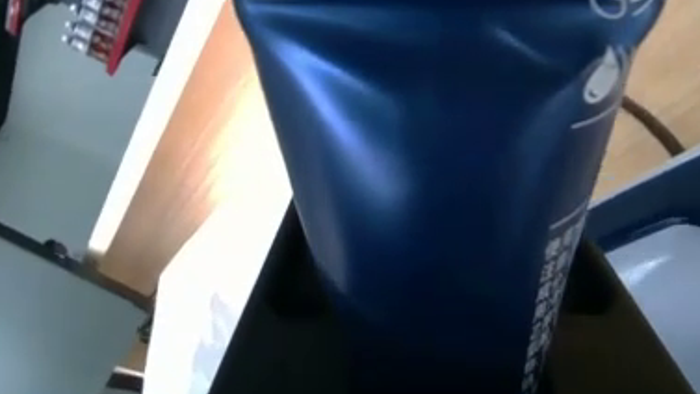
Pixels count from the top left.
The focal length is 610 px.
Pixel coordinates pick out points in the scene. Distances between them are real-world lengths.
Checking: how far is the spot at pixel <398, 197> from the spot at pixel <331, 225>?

0.8 centimetres.

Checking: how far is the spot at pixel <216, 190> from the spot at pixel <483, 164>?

60.2 centimetres.

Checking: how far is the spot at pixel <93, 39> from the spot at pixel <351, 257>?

289.4 centimetres.

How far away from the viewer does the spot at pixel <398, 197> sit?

5.6 centimetres.

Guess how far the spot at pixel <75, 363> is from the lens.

68.2 centimetres.

